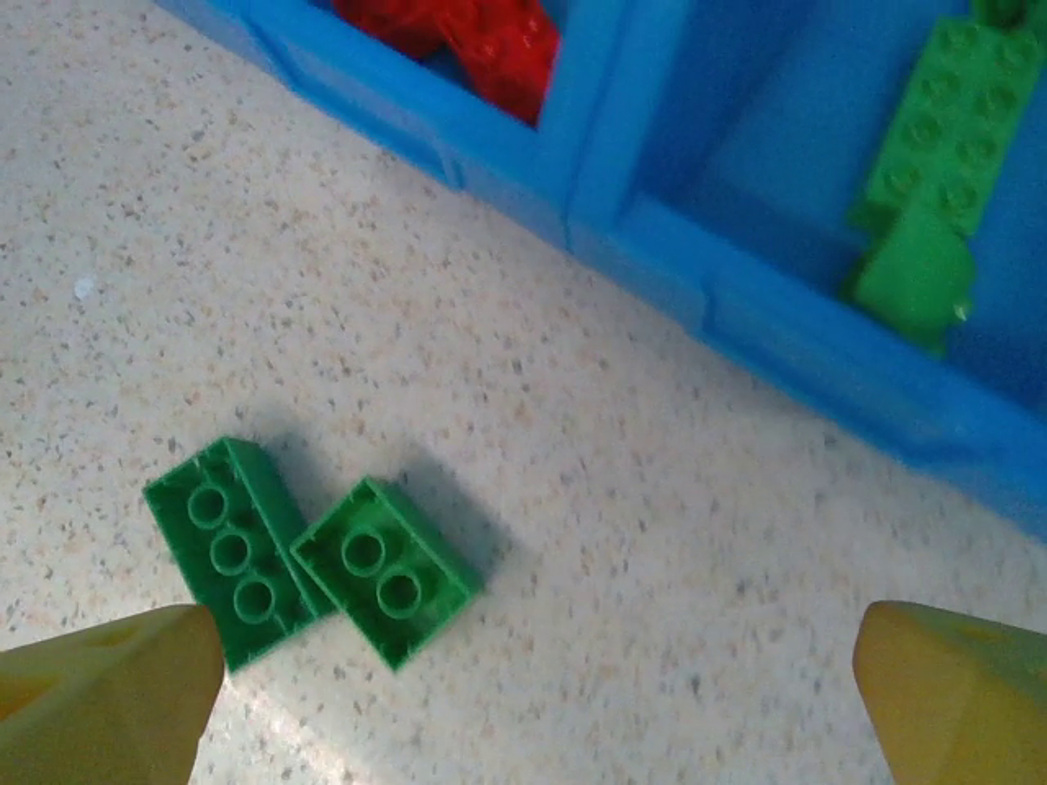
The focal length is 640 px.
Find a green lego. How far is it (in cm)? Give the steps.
Pixel: (380, 560)
Endpoints: (333, 509), (440, 628)
Apparent size = √((440 − 333)² + (628 − 509)²) = 160 px
Real size ≈ 4.7 cm
Depth = focal length × real size ÷ apparent size = 640 × 4.7 ÷ 160 = 18.8 cm
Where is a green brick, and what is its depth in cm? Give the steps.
Pixel: (975, 74)
Endpoints: (898, 109), (1003, 155)
Apparent size = √((1003 − 898)² + (155 − 109)²) = 115 px
Real size ≈ 3.1 cm
Depth = focal length × real size ÷ apparent size = 640 × 3.1 ÷ 115 = 17.3 cm
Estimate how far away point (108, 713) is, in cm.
7.0
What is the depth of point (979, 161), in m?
0.18
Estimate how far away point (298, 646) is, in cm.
20.5
